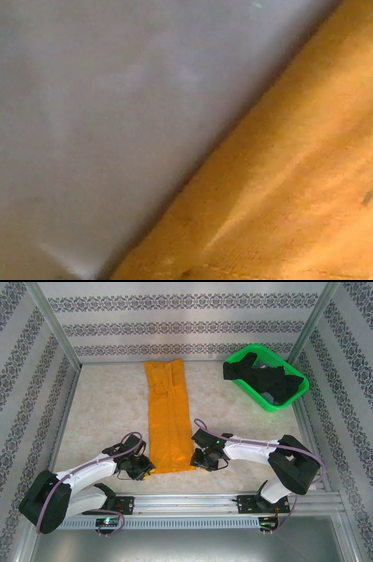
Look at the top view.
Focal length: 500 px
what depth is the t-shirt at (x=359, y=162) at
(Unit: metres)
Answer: 0.090
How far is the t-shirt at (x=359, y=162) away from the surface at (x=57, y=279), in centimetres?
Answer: 5.4
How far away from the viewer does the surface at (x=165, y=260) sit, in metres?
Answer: 0.082
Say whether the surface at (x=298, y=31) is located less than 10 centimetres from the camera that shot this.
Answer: yes
